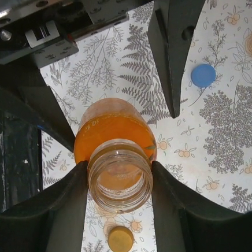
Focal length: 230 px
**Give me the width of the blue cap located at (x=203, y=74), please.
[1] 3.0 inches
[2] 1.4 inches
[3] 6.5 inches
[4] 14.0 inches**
[2] 1.4 inches

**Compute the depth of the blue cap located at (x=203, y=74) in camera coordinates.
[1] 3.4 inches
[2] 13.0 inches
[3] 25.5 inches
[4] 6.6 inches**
[2] 13.0 inches

